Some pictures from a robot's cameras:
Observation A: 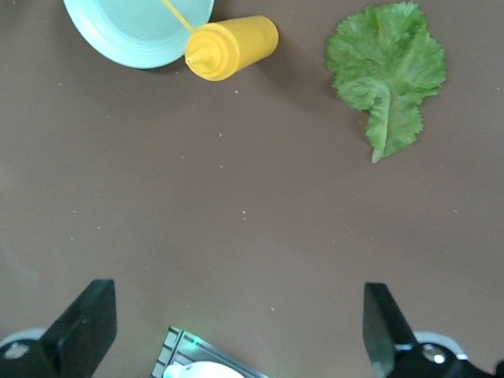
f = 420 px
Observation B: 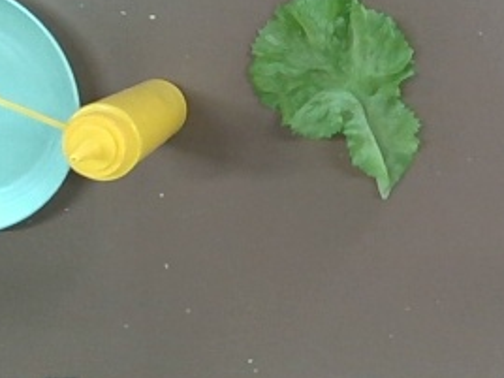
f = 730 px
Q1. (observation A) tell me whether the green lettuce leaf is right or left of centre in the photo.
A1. right

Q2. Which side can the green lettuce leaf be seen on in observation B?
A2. right

